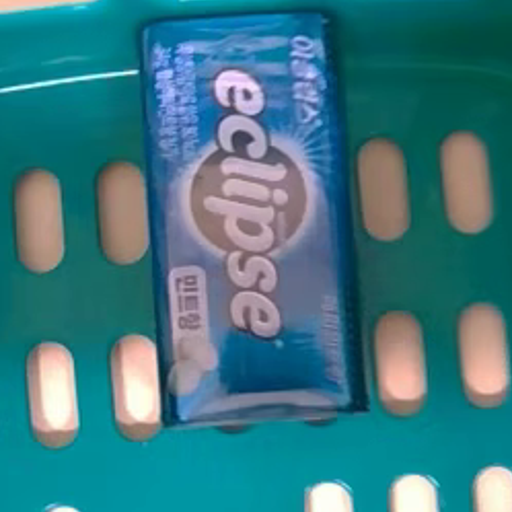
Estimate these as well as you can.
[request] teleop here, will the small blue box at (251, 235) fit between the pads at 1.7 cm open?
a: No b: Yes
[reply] a
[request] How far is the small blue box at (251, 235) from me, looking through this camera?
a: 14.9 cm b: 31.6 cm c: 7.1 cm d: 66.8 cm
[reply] a
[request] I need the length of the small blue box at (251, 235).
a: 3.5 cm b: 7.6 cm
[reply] b
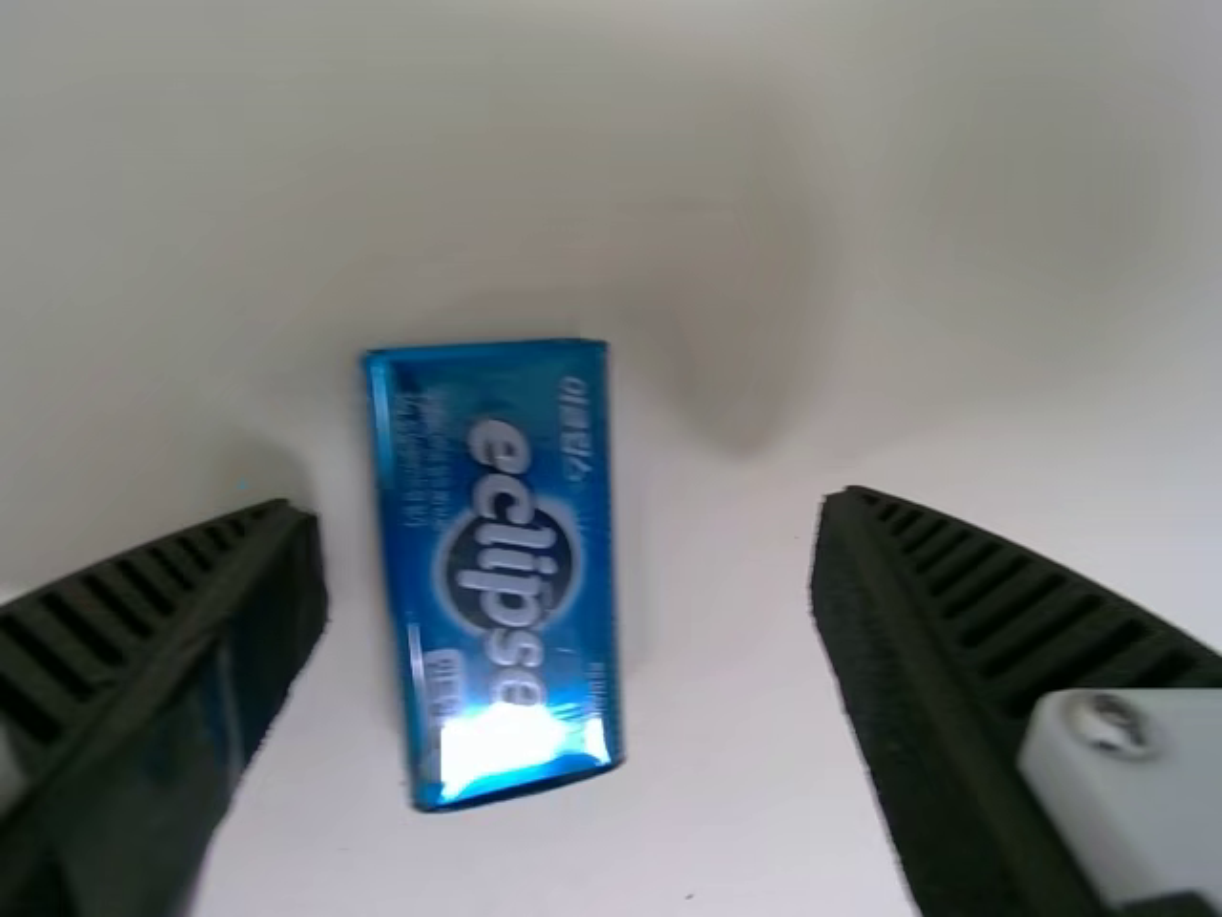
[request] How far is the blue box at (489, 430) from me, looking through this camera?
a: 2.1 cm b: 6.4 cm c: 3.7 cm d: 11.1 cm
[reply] d
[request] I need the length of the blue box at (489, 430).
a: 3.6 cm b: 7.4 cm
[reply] b
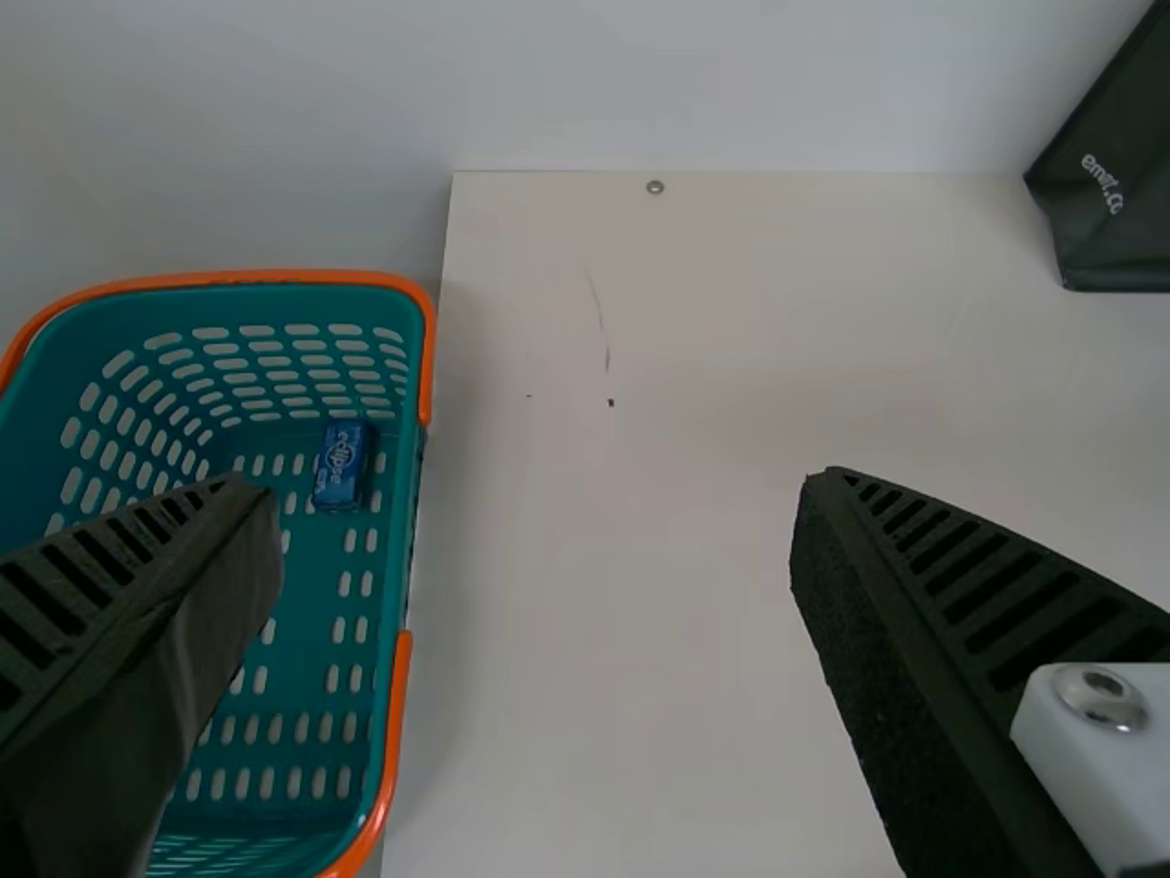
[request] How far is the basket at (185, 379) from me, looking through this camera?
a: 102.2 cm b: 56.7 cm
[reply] b
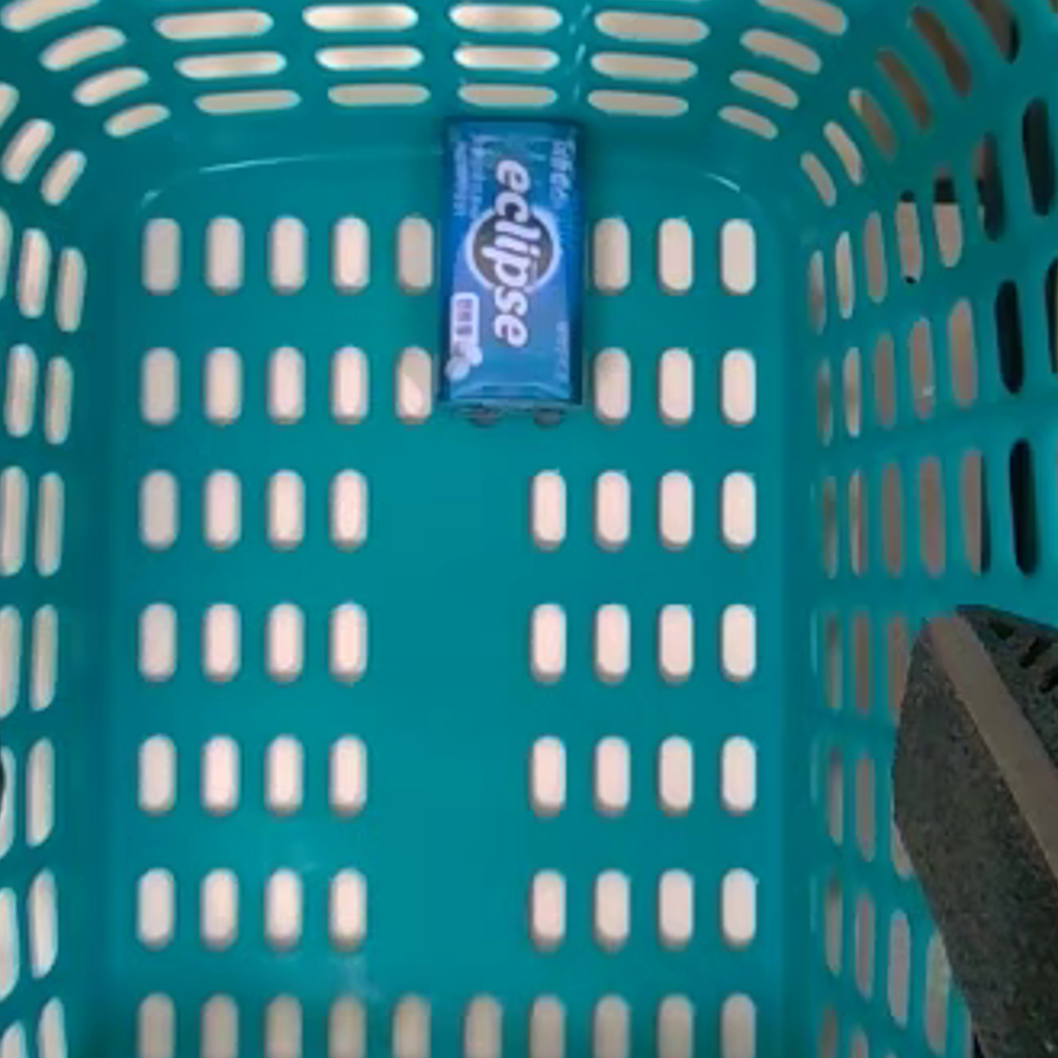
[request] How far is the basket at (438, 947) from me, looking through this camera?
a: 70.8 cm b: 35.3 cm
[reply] b
